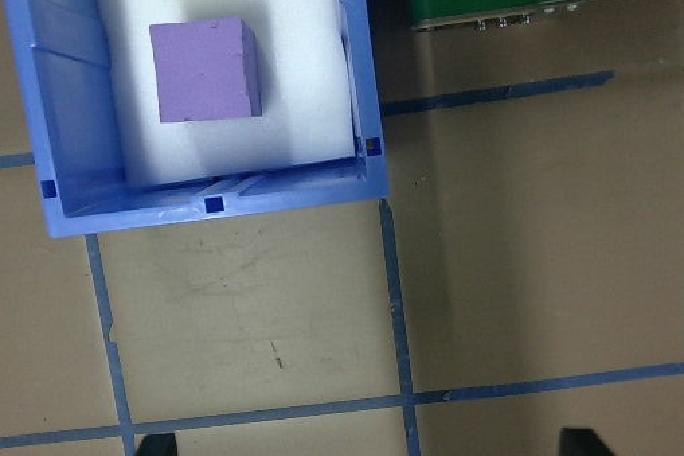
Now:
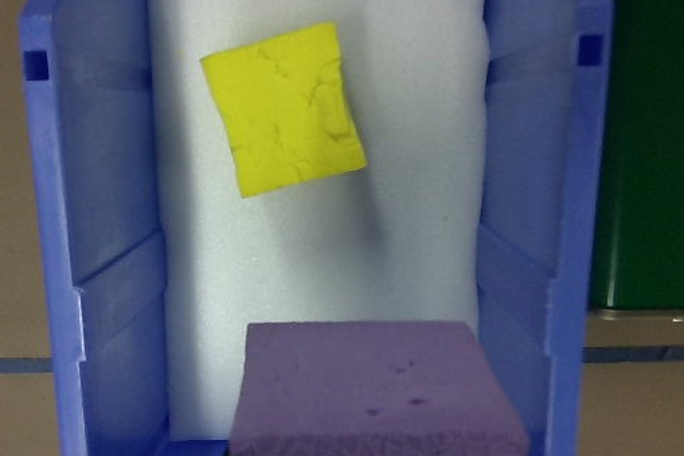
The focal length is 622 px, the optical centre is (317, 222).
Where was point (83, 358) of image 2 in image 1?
[34, 45]
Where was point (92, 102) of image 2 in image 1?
out of view
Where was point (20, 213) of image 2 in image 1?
[4, 39]
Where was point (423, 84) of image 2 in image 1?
out of view
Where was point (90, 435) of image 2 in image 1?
[46, 107]
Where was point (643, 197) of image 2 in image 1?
out of view
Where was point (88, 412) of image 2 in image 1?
[42, 90]
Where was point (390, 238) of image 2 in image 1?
[270, 6]
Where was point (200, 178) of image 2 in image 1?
out of view
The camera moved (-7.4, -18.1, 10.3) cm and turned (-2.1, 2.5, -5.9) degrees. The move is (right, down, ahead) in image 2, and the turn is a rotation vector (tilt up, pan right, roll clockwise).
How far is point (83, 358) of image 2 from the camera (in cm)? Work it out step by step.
In image 1: (34, 45)
Lens distortion: small
With the camera's turn undone = (34, 45) rotated by (2.1, -2.5, 5.9) degrees = (19, -15)
Disparity in y = -15 - 358 = -373 px
Pixels from centre = -15 - 222 = -237 px
Depth = (focal length * move down - pixels from centre * move ahead) / disparity = (622 * (-18.1) - (-237) * 10.3) / (-373) = (-11258.2 - (-2441.1)) / (-373) = -8817.1 / (-373) = 23.6 cm
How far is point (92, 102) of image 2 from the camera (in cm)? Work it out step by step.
In image 1: out of view, so can't triangulate
Depth ~ 24.7 cm
